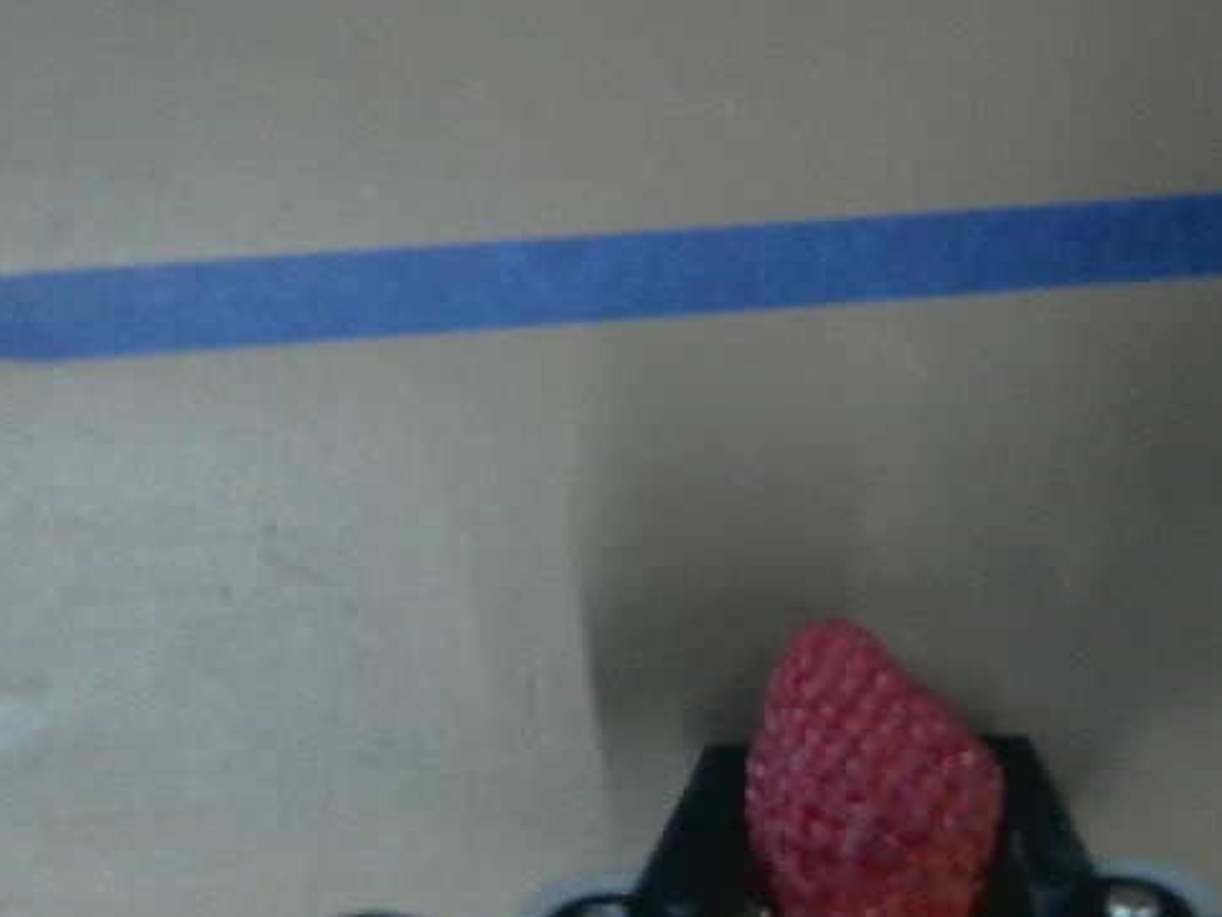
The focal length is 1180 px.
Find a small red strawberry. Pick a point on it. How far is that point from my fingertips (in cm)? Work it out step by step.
Where the fingertips would meet: pixel (857, 812), depth ~ 16.0 cm
Small red strawberry: pixel (875, 796), depth ~ 12.8 cm
Forward = object depth - fingertip depth = 12.8 - 16.0 = -3.2 cm
Right of the fingertips ~ -0.1 cm
Down from the fingertips ~ -1.3 cm
Straight-line distance = sqrt(forward**2 + right**2 + down**2) = sqrt((-3.2)**2 + (-0.1)**2 + (-1.3)**2) = 3.5 cm
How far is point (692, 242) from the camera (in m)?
0.14
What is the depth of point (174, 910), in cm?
15.1
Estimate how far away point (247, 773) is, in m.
0.15
